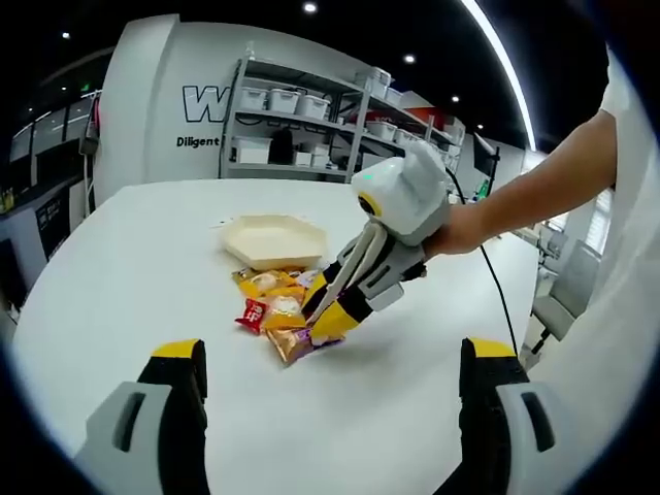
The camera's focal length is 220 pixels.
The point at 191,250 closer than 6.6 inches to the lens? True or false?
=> False
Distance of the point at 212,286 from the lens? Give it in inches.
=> The camera is 11.1 inches from the point at 212,286.
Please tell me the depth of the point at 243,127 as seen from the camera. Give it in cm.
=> Estimated at 220.7 centimetres.
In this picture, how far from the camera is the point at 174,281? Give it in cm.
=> Roughly 26.6 centimetres.
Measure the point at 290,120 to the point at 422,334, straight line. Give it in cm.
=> Best guess: 246.1 centimetres.
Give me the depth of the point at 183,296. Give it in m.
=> 0.245 metres, roughly.
